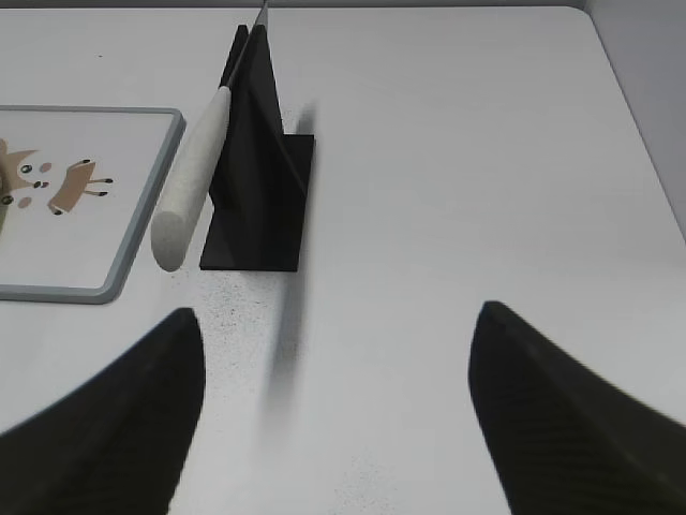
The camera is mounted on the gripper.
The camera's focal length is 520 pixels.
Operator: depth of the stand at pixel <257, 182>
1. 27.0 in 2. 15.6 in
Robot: 2
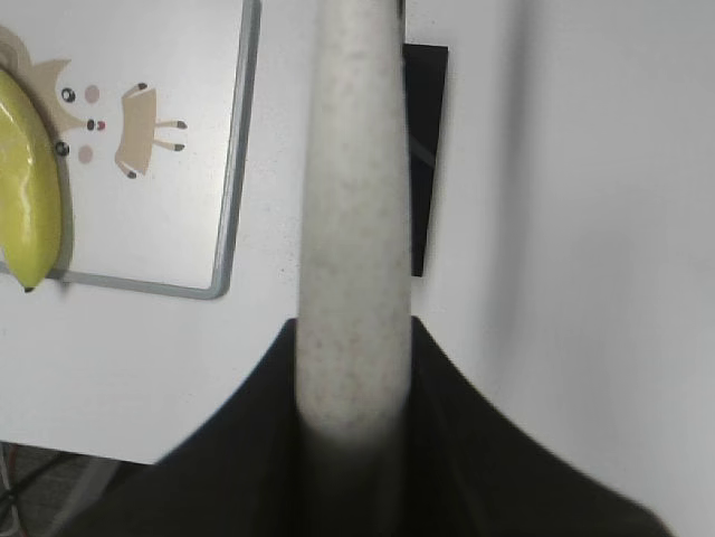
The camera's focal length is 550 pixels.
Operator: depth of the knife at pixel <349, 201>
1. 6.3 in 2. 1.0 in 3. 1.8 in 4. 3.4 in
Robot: 4
